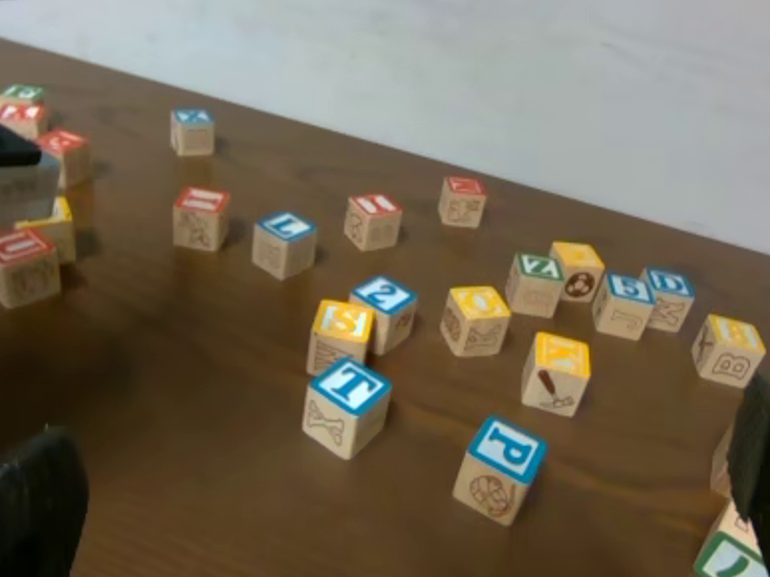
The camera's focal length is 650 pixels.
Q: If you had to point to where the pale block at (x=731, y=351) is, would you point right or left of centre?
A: Right
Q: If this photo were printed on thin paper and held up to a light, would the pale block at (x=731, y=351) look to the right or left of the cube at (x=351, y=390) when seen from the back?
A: Left
